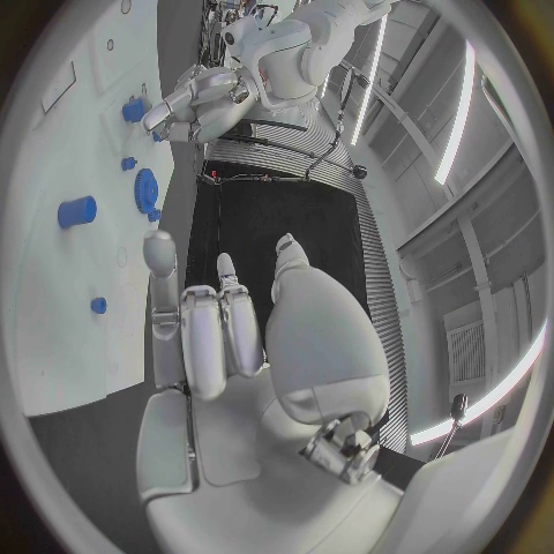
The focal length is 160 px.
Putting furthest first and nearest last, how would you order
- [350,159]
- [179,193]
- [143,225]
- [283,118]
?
1. [350,159]
2. [283,118]
3. [179,193]
4. [143,225]

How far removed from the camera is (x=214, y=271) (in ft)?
2.665

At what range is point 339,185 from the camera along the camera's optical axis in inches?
56.36

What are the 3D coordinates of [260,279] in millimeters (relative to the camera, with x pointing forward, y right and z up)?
(875, -63, -12)

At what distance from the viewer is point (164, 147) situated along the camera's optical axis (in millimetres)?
239

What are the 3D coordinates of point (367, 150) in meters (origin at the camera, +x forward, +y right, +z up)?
(2.180, 1.780, 1.878)

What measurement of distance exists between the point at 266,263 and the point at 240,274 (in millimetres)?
159

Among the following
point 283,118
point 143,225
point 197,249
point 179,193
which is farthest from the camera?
point 197,249

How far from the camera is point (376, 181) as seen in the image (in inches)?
74.77

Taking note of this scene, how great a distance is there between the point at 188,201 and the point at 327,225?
0.964 m

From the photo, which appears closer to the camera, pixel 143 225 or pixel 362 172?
pixel 143 225

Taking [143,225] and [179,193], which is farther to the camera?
[179,193]

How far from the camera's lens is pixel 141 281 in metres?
0.211

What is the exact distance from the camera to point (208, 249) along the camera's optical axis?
2.709 feet

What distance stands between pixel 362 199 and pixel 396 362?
147.1 centimetres

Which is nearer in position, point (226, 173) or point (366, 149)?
point (226, 173)

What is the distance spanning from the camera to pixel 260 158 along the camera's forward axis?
1.093m

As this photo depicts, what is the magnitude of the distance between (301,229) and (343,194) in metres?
0.617

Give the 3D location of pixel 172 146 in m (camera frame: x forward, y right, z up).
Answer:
(0.282, -0.241, 0.257)

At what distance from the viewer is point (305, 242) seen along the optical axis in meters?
1.018

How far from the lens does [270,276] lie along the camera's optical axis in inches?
35.13

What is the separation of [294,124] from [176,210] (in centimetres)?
53.3

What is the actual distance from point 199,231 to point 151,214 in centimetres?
64.6
